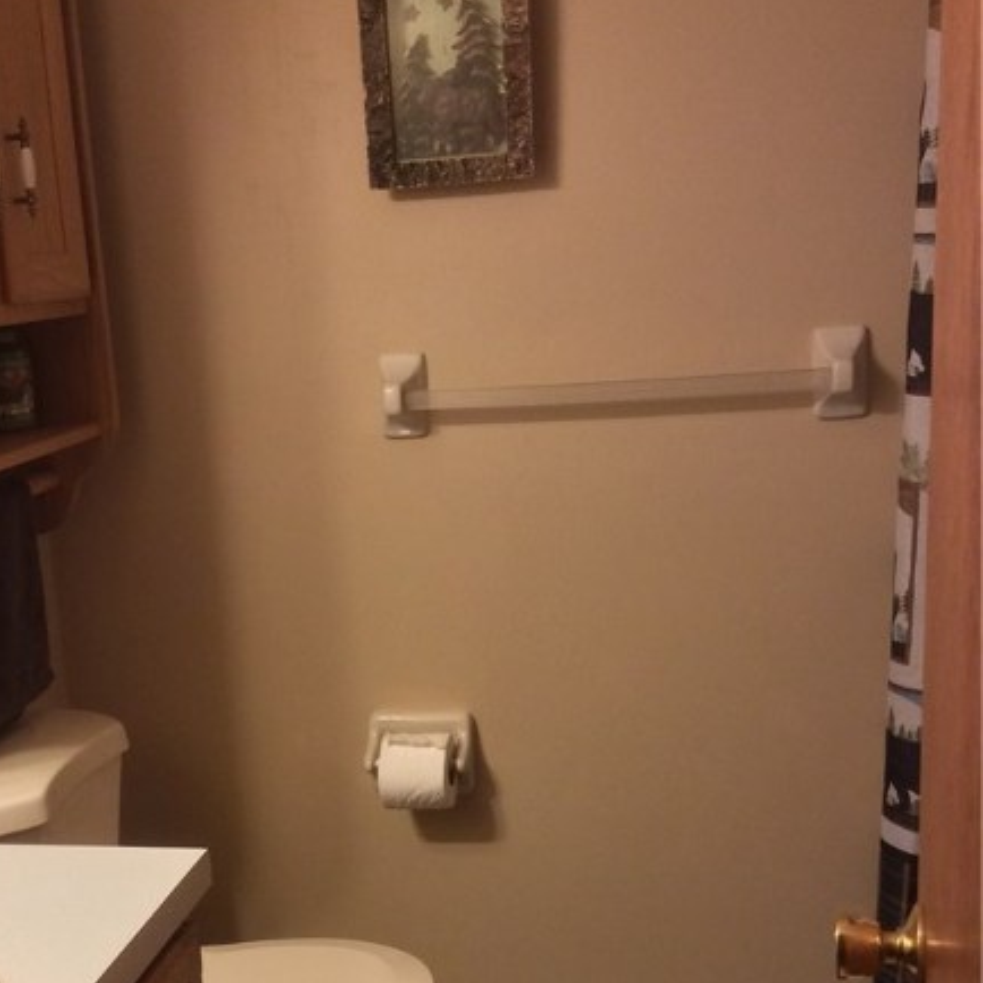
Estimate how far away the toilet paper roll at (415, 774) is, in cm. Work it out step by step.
Endpoints: (374, 781), (455, 781)
Physical size ~ 12.4 cm
Apparent size = 455 - 374 = 81 px
Focal length ~ 1610 px
Distance = focal length * physical size / apparent size = 1610 * 12.4 / 81 = 246.5 cm
